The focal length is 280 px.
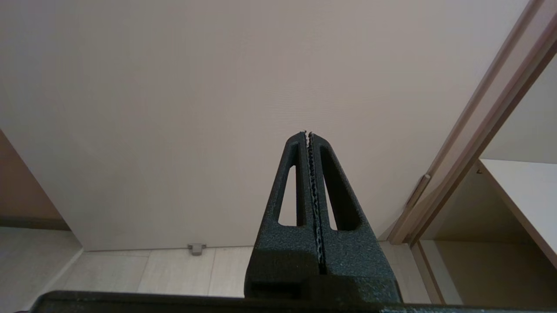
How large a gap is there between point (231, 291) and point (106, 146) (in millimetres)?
506

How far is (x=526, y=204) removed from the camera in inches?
20.68

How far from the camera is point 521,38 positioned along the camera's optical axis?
17.65 inches

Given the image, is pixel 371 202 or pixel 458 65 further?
pixel 371 202

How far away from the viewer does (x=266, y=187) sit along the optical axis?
68.5 centimetres

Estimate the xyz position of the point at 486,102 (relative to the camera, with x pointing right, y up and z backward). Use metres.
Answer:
(0.396, 0.105, -0.530)

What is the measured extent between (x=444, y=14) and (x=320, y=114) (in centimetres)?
25.4

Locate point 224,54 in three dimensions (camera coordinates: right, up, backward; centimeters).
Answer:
(-9.2, 16.9, -45.4)

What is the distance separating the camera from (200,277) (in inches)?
31.53

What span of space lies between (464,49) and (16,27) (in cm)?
70.5

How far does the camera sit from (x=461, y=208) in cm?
72.8

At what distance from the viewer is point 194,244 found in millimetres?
830

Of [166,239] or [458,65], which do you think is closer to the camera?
[458,65]

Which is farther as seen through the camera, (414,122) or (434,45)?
(414,122)

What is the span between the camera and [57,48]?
0.43 meters

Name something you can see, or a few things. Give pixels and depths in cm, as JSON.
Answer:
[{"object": "floor", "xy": [143, 269], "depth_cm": 80.9}]

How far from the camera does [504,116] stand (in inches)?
21.06

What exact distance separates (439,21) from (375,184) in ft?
1.29
